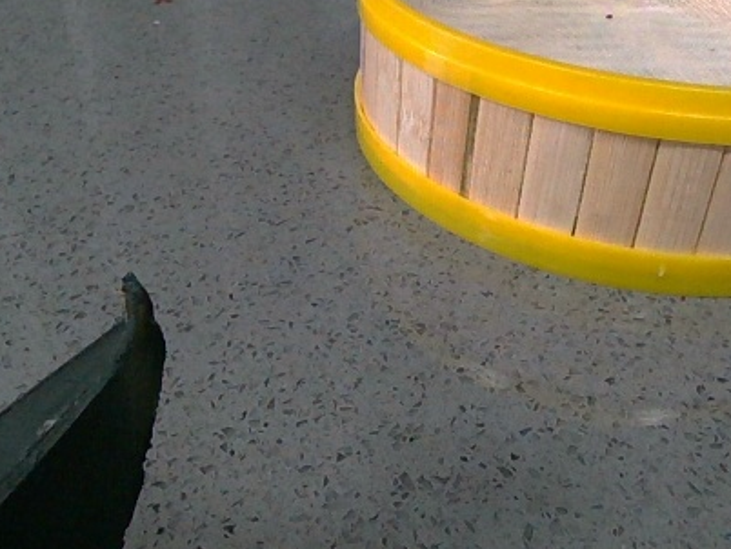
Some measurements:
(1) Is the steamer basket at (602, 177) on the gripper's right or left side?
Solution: right
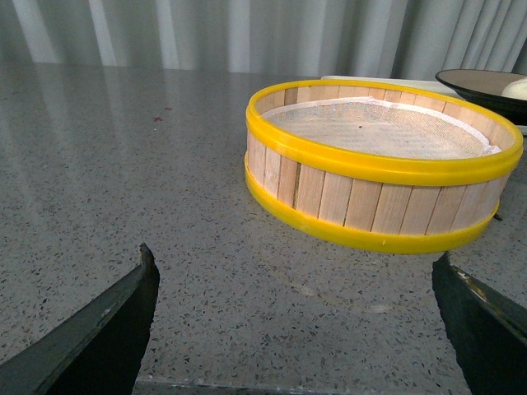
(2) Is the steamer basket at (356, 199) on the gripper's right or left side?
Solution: right
